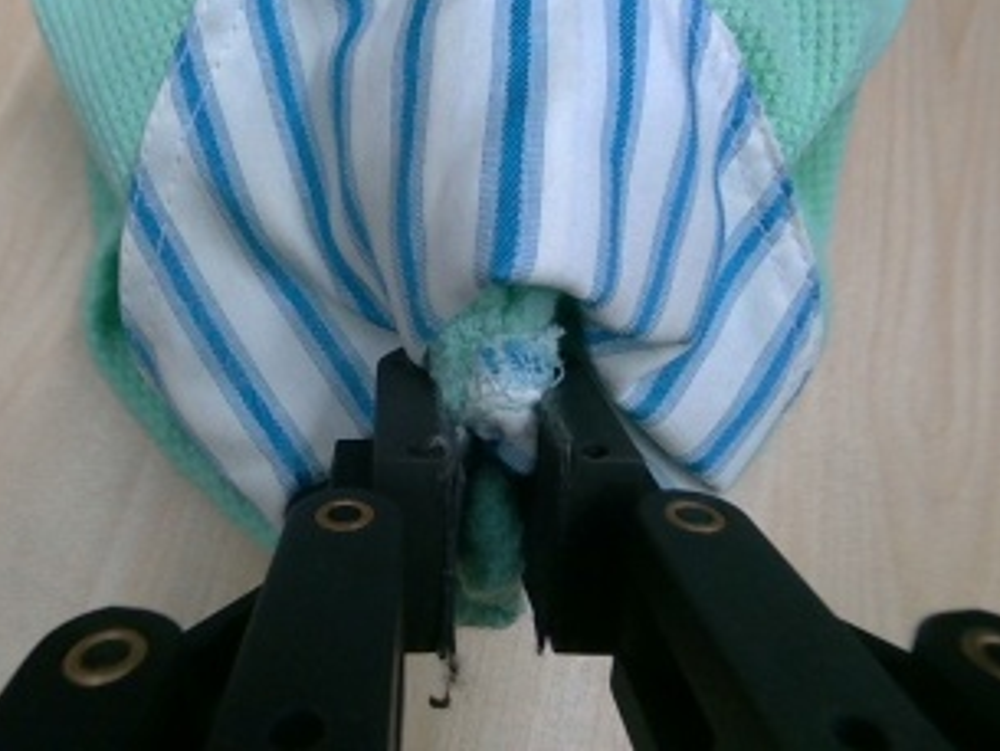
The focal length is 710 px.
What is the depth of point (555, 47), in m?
0.078
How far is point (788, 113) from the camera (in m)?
0.099
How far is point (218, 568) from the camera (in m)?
0.132
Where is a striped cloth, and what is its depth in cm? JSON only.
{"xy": [444, 132], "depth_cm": 7.9}
